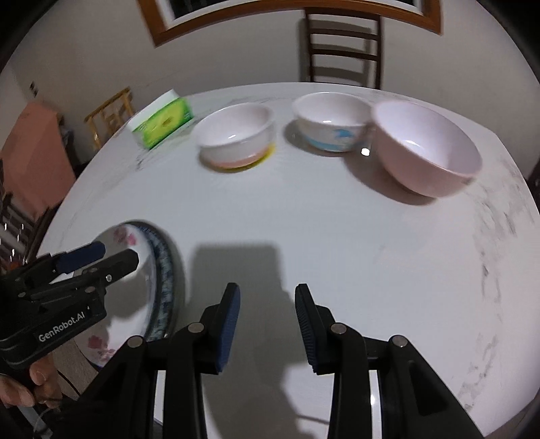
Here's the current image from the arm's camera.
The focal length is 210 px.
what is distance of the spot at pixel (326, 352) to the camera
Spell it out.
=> Six centimetres.
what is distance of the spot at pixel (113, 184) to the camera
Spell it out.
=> Thirty-five centimetres.
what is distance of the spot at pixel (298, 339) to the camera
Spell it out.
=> Sixteen centimetres.
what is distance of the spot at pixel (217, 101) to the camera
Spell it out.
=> Forty-five centimetres.
